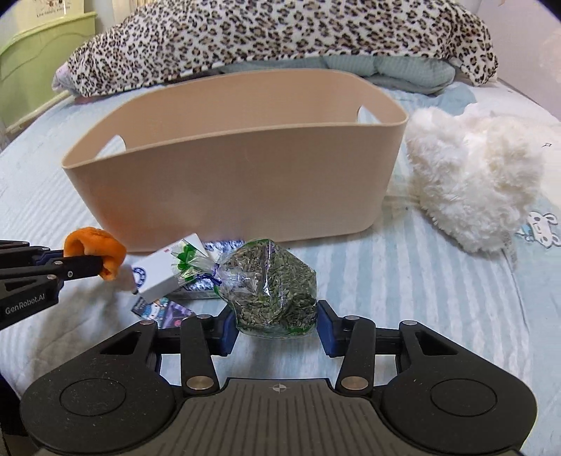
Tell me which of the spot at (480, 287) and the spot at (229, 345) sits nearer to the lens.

the spot at (229, 345)

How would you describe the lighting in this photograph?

Bright and fairly even.

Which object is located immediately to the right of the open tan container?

A fluffy white object.

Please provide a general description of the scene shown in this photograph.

Black gripper jaws at the bottom of the view are positioned around a shiny, dark greenish wrapped item above a pale blue striped fabric surface. Behind it are an open tan container, a small white box and some purple patterned items, with a fluffy white object to the right and leopard-print fabric at the back. Another black gripper part appears at the left edge beside a small orange object.

